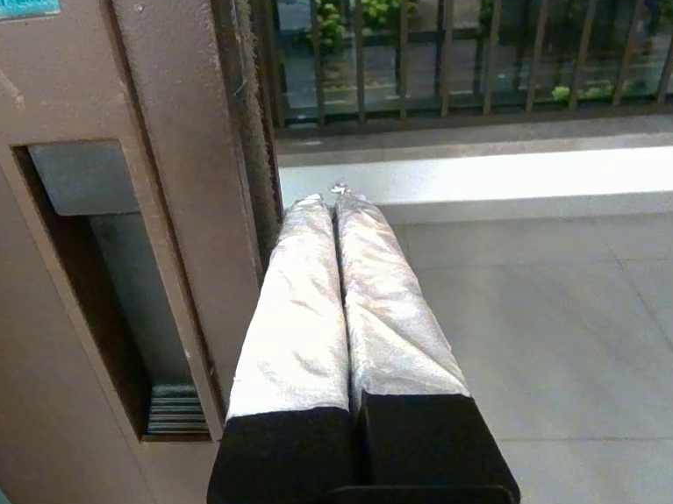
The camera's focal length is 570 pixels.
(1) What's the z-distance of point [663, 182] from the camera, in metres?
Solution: approx. 1.788 metres
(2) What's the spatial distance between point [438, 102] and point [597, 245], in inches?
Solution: approx. 25.3 inches
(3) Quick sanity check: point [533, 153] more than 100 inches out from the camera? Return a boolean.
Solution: false
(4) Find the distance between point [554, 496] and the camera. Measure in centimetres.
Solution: approx. 118.8 centimetres
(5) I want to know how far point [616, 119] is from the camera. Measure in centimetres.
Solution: approx. 182.8 centimetres
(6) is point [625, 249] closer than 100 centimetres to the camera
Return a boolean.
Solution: false
